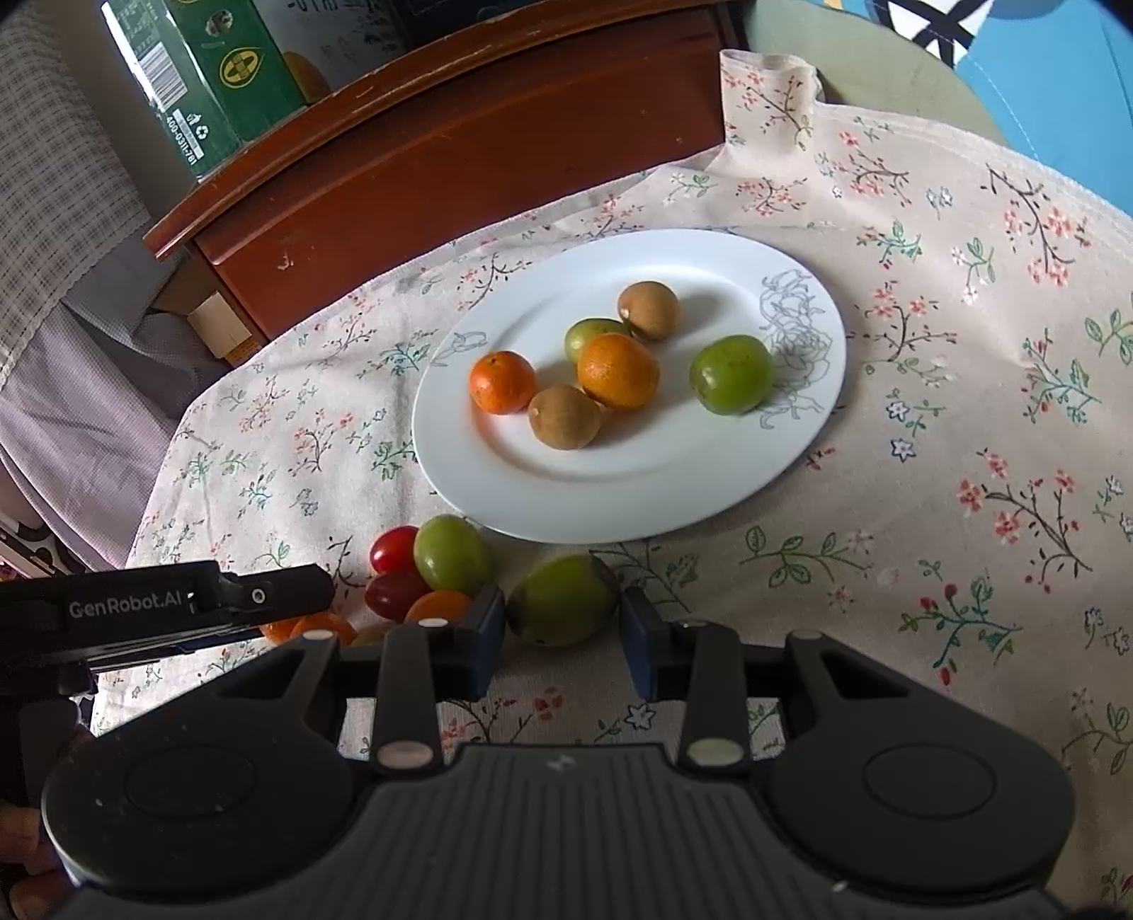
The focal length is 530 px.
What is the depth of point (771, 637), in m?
0.145
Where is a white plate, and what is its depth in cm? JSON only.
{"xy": [670, 464], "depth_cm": 19.2}
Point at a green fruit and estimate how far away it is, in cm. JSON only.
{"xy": [733, 371], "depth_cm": 17.8}
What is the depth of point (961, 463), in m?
0.147
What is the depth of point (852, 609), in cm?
13.9
